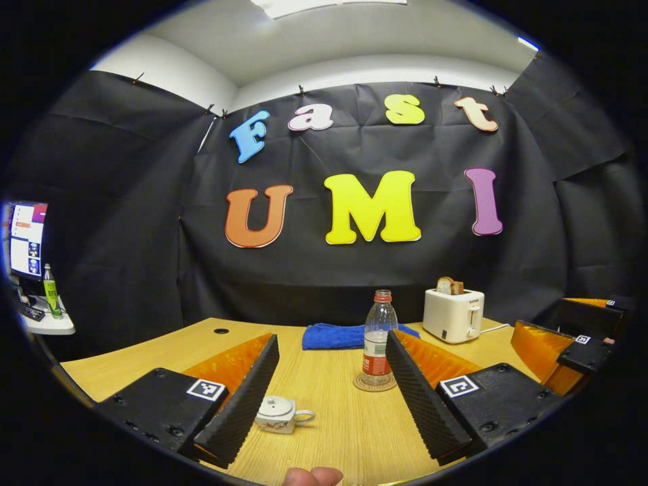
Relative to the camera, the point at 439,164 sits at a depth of 72.1cm.
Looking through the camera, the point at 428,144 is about 74.4cm away.
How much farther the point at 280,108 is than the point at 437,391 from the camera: 90.5cm.
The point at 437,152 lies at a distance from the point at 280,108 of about 87.6cm.
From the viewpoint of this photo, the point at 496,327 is 48.3cm away.
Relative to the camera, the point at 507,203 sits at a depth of 60.0cm.
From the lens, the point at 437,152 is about 72.9cm away.
